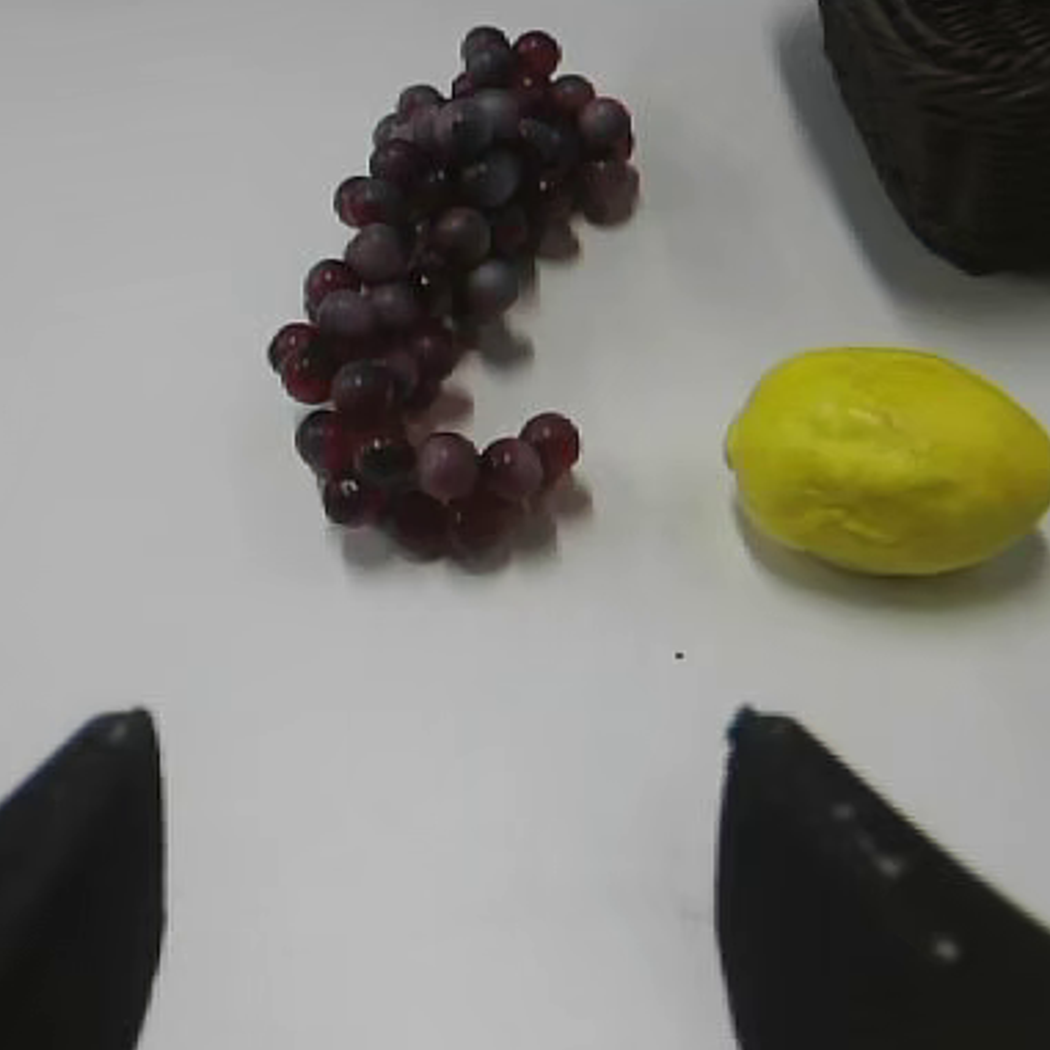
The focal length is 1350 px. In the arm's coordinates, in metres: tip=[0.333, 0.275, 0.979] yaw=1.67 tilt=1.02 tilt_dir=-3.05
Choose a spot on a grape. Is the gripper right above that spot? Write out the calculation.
Grape: pixel (442, 285)
Where the gripper would land: below the picture
Error right in the picture: about 0.008 m
Error up in the picture: about 0.310 m
Picture right, in the arm's axes = (cos(yaw), sin(yaw)) = (cos(1.67), sin(1.67)) = (-0.099, 0.995)
Picture up, in the arm's axes = (-sin(yaw), cos(yaw)) = (-0.995, -0.099)
Move = error right * picture right + error up * picture up = 0.008 * (-0.099, 0.995) + 0.310 * (-0.995, -0.099) = (-0.309, -0.023) m
Target = tip + move = (0.333, 0.275) + (-0.309, -0.023) = (0.024, 0.252) m
Length of the move = sqrt((-0.309)^2 + (-0.023)^2) = 0.310 m
Lined up (within 0.02 m)? 0.310 >= 0.02, so no
